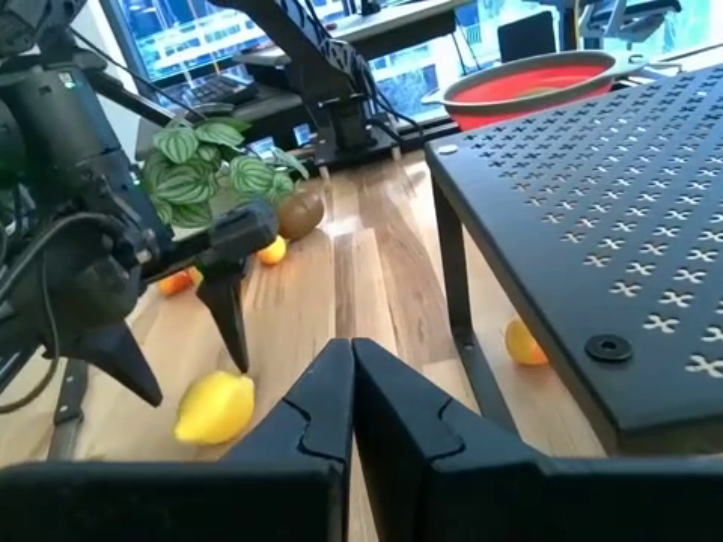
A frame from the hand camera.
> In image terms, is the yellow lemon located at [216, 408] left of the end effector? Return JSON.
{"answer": true}
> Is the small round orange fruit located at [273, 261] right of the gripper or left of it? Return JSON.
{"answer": "left"}
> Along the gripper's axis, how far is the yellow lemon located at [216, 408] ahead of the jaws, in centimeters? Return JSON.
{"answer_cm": 16.3}
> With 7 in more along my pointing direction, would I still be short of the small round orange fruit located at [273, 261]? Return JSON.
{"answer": true}
